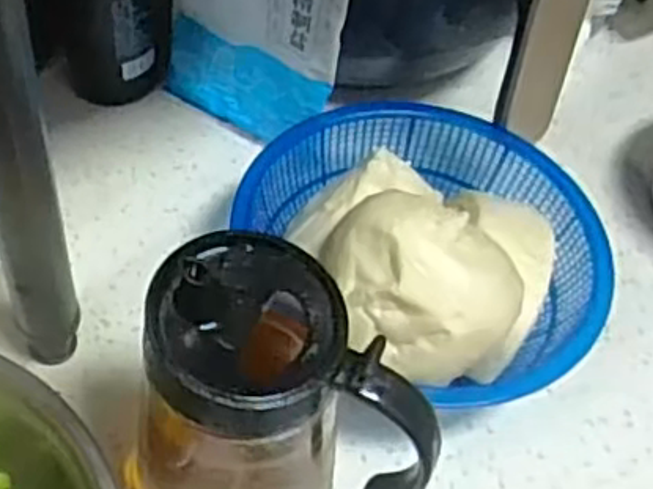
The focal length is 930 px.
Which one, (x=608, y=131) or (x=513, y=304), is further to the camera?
(x=608, y=131)

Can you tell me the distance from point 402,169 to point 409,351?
0.386 ft

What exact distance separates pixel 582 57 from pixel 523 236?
0.754ft

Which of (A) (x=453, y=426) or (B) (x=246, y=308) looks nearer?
(B) (x=246, y=308)

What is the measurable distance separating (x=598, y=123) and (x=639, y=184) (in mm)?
53

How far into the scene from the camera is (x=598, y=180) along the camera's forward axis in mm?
603

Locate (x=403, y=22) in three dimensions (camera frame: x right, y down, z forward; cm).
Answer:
(4.3, -12.7, 54.3)

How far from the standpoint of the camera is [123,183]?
1.818 feet

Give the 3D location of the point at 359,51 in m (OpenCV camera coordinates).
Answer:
(0.019, -0.117, 0.570)

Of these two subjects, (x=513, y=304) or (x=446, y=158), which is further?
(x=446, y=158)

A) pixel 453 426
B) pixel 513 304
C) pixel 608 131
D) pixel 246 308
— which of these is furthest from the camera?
pixel 608 131

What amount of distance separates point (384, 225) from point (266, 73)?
0.182m

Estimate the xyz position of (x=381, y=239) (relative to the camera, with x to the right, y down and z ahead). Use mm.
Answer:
(22, -2, 415)

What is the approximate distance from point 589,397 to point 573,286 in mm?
66

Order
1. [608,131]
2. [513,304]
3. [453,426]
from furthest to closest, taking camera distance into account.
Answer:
[608,131]
[453,426]
[513,304]

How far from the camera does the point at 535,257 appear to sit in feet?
1.571

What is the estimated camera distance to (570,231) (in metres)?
0.496

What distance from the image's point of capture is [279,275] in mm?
347

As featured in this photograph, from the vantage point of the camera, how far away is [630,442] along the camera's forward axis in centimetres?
50.0

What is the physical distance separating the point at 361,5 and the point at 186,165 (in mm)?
142

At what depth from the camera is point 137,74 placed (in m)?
0.577

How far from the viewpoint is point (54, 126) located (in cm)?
57.0

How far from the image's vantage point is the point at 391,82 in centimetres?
59.3
